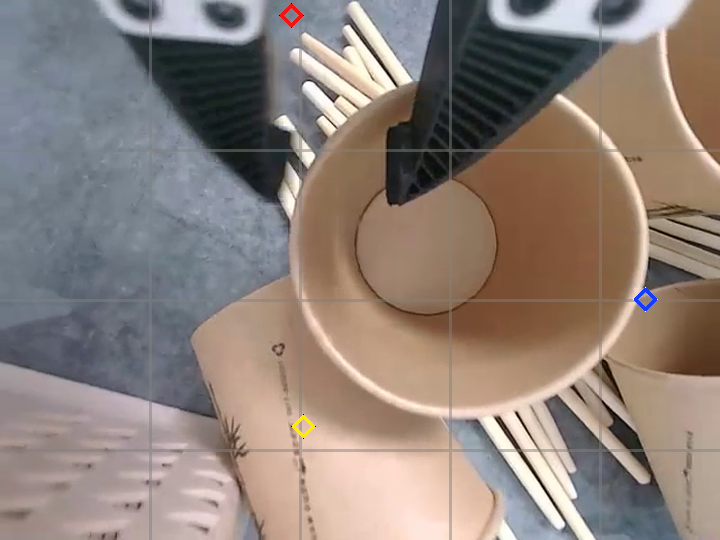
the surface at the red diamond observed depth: 20.9cm
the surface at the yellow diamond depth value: 13.4cm
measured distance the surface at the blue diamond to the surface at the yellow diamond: 15.7cm
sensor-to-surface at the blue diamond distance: 21.0cm
